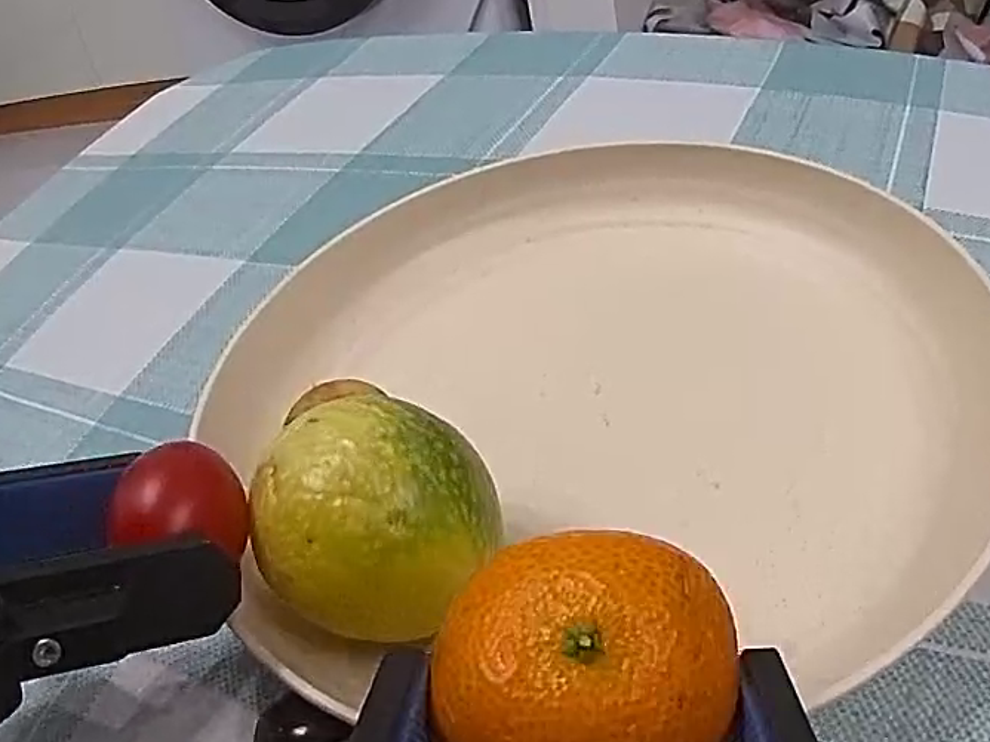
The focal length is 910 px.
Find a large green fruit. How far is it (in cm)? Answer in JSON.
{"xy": [377, 517], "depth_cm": 15.8}
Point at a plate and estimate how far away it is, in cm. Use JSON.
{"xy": [740, 357], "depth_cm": 24.3}
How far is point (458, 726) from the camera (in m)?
0.109
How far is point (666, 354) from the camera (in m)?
0.248
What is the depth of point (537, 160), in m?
0.292
